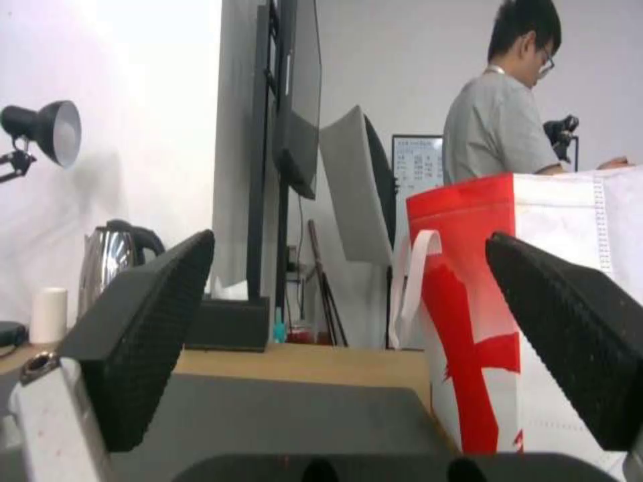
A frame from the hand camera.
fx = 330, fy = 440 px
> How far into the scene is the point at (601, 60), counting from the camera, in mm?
~2784 millimeters
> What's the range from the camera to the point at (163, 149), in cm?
~93.9 centimeters
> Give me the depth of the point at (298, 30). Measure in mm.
~927 millimeters
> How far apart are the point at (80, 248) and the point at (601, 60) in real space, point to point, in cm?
~373.4 centimeters
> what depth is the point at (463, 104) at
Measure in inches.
~46.1 inches
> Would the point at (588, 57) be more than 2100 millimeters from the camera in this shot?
Yes
